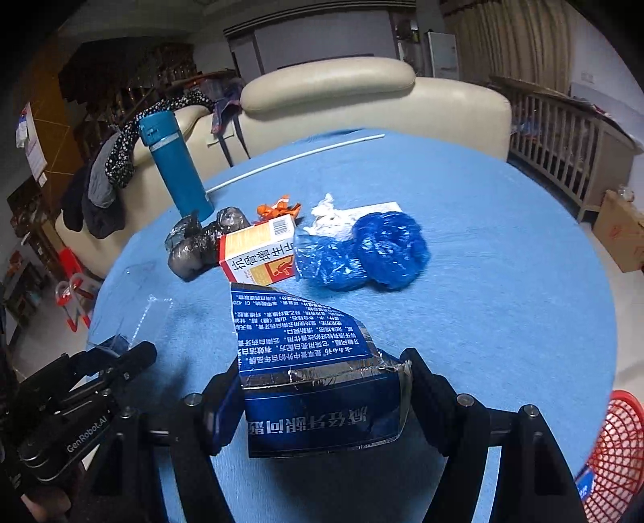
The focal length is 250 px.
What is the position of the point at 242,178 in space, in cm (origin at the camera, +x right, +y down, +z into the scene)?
(-19.5, -24.5, 51.8)

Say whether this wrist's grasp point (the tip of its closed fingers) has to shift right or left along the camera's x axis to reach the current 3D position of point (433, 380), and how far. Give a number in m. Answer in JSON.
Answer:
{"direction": "right", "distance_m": 0.041}

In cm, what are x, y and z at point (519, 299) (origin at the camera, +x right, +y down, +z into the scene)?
(18.4, 1.5, 18.2)

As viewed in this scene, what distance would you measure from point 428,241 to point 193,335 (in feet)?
0.89

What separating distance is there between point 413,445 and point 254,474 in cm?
10.9

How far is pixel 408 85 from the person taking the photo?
507mm

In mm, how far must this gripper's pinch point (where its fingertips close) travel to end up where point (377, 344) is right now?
69

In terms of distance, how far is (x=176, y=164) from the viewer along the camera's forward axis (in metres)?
0.32

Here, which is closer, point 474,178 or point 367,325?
point 367,325

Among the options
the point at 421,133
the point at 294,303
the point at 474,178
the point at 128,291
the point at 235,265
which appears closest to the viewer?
the point at 294,303

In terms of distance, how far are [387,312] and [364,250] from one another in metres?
0.06

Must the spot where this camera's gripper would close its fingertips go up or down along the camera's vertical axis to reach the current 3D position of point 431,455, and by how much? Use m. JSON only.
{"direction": "down", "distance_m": 0.074}

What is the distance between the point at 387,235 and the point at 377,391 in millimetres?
127

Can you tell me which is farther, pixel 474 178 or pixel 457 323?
pixel 474 178

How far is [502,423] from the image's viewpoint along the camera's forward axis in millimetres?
60

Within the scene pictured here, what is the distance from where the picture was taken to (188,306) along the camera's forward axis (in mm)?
253

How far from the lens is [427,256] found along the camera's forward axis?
0.645 ft

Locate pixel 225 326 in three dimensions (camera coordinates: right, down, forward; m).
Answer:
(-0.097, 0.041, 0.224)

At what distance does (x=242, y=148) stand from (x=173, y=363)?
72.1cm

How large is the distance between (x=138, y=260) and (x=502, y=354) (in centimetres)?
54.2

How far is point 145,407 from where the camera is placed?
0.17 m

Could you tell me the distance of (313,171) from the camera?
456 millimetres

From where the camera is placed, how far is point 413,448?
0.414ft

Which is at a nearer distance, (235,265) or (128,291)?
(235,265)

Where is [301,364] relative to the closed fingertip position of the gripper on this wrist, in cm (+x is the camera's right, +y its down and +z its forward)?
(-1.1, -0.4, -3.3)

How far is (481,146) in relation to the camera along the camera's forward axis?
58.9cm

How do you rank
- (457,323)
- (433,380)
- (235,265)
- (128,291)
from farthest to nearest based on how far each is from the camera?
1. (128,291)
2. (235,265)
3. (457,323)
4. (433,380)
